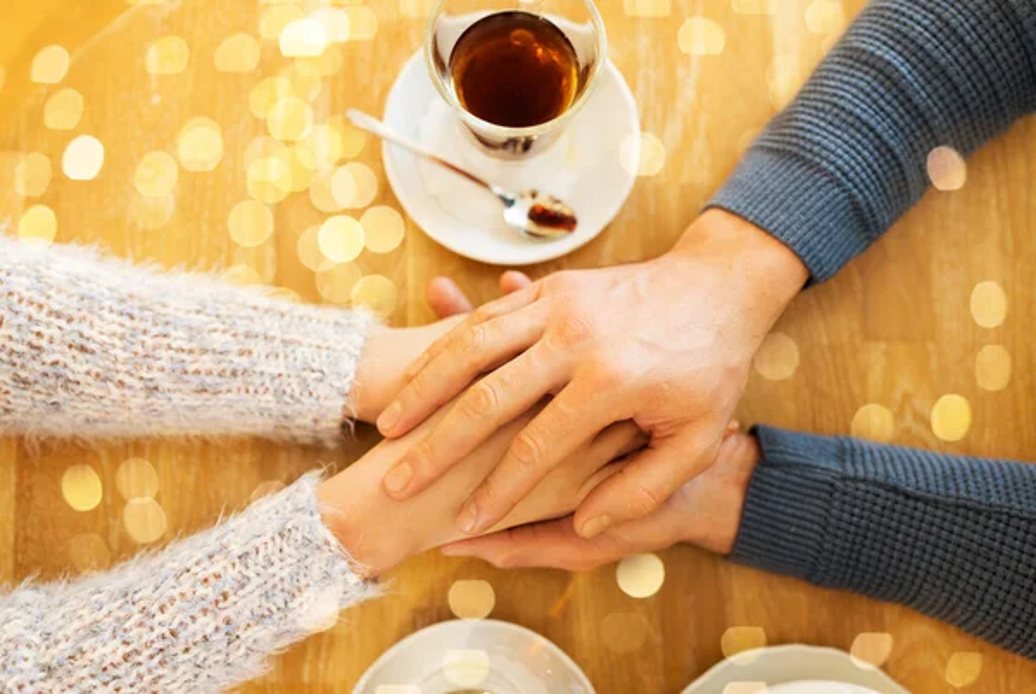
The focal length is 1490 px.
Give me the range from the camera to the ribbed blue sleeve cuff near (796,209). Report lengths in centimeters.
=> 77.8 cm
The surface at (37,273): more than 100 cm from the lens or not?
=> No
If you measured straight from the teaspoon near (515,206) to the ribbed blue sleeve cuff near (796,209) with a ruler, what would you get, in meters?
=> 0.149 m
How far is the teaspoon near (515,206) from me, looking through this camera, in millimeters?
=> 799 mm
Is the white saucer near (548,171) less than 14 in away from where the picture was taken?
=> No
